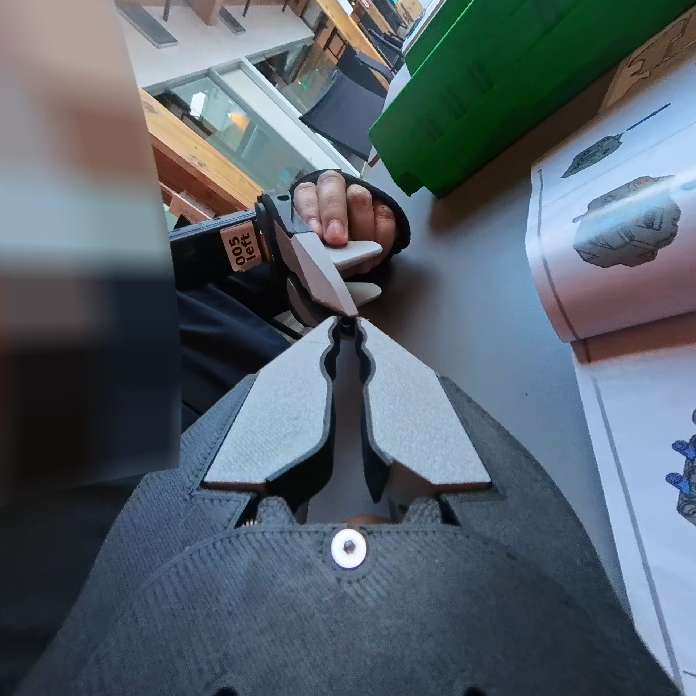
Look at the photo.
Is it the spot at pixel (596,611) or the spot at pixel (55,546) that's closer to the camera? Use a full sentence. Between the spot at pixel (596,611) and the spot at pixel (55,546), the one closer to the camera is the spot at pixel (596,611).
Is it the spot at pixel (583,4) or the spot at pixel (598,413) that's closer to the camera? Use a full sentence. Between the spot at pixel (583,4) and the spot at pixel (598,413), the one closer to the camera is the spot at pixel (598,413).
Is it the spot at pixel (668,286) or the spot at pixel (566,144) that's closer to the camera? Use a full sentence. Between the spot at pixel (668,286) and the spot at pixel (566,144), the one closer to the camera is the spot at pixel (668,286).
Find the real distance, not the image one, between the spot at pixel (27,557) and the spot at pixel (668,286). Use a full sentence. The spot at pixel (27,557) and the spot at pixel (668,286) are 397 mm apart.
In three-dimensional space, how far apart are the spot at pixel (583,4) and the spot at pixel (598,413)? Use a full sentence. The distance separating the spot at pixel (583,4) and the spot at pixel (598,413) is roughly 259 mm.
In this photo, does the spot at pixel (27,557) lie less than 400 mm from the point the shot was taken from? yes
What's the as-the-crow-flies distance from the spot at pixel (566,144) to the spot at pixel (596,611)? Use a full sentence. The spot at pixel (566,144) and the spot at pixel (596,611) sit about 269 mm from each other.
